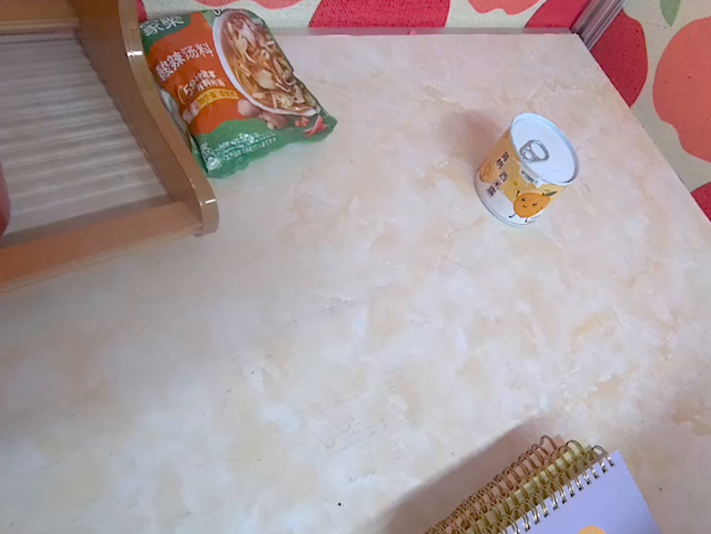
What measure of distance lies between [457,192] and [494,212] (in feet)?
0.126

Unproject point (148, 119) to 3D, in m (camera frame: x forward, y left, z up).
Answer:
(0.367, 0.125, 0.085)

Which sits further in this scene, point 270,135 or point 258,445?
point 270,135

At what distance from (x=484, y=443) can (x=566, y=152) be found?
262mm

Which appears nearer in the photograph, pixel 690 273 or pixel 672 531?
pixel 672 531

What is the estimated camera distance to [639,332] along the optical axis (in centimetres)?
48.1

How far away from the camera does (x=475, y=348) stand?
0.407 meters

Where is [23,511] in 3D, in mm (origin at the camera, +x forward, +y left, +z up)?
(272, 153, -109)

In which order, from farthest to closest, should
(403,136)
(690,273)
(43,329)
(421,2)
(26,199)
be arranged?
(421,2) → (690,273) → (403,136) → (26,199) → (43,329)

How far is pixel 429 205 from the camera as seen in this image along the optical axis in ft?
1.536

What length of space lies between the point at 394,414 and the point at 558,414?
142 millimetres

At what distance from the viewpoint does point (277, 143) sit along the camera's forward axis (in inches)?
16.66

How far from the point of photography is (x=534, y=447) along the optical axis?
358 mm

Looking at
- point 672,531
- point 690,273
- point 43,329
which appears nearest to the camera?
point 43,329

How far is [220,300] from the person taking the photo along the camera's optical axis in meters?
0.359

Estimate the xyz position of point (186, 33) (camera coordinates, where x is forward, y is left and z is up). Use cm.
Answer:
(41.4, 11.5, 15.3)

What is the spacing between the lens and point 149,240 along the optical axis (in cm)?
33.6

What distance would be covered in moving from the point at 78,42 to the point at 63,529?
12.00 inches

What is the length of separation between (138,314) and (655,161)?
0.616 meters

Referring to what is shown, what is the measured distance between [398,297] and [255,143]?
0.480ft

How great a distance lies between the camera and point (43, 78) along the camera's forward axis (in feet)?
1.302

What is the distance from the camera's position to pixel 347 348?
0.371 metres

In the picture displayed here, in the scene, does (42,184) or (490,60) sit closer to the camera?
(42,184)
